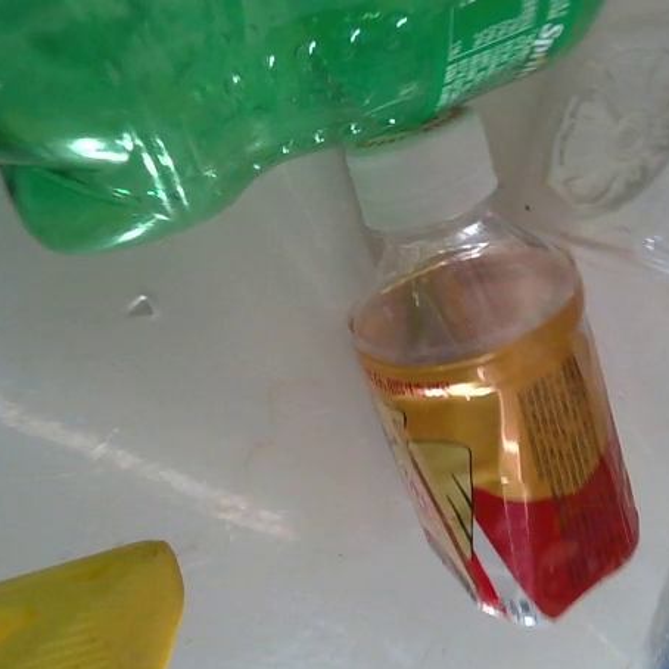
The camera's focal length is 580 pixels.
**With 6 centimeters more along my pointing direction, would I still be short of the red-labelled bottle located at <500, 442>? (Y/N)**
N

**With 1 centimeter more along my pointing direction, would I still be short of the green bottle located at <243, 89>? (Y/N)**
Y

**How far do I need to slide sideways to line up with the green bottle located at <243, 89>, in centimetres? No need to be exact.**
Left by 3 centimeters

**In the end effector frame, what up/down move lines me up with the green bottle located at <243, 89>, in centimetres? No need to be exact.**
Up by 7 centimeters

